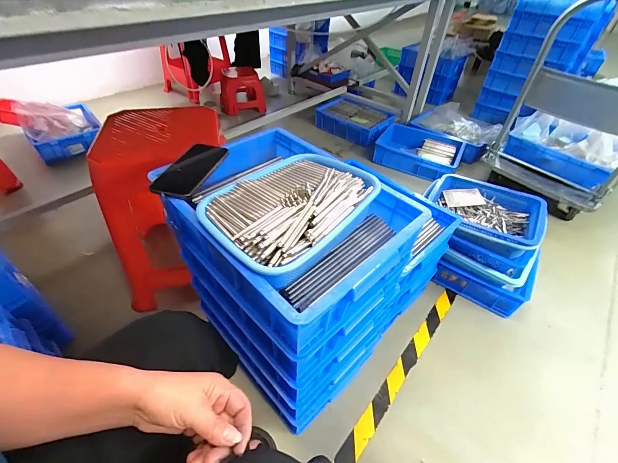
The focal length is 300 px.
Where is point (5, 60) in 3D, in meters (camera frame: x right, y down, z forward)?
(-0.472, -0.267, 0.466)

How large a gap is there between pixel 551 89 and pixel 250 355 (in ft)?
4.456

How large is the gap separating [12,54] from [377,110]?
1691 millimetres

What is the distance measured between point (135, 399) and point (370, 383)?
0.619 metres

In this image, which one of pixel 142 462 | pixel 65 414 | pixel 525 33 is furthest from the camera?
pixel 525 33

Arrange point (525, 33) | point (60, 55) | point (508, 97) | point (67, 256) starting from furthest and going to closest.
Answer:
1. point (508, 97)
2. point (525, 33)
3. point (67, 256)
4. point (60, 55)

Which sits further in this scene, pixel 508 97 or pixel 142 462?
pixel 508 97

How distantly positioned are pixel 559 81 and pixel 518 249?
0.705 m

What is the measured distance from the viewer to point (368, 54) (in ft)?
7.716

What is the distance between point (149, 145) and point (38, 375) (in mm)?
520

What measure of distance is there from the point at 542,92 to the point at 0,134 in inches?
95.21

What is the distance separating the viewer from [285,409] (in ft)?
2.052

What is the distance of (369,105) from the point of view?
6.154 feet

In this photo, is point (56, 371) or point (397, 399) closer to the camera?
point (56, 371)

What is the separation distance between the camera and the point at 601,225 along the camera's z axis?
52.23 inches

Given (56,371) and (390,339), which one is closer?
(56,371)

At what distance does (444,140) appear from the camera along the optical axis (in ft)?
5.087

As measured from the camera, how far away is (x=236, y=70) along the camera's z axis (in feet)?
5.590

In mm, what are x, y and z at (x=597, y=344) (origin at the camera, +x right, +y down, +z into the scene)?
(785, 307, 812)

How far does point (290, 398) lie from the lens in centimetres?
55.3

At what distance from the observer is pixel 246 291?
45.5cm

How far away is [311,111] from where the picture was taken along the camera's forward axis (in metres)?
1.973

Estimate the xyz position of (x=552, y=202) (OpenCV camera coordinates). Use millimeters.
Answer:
(1081, -127, 1327)
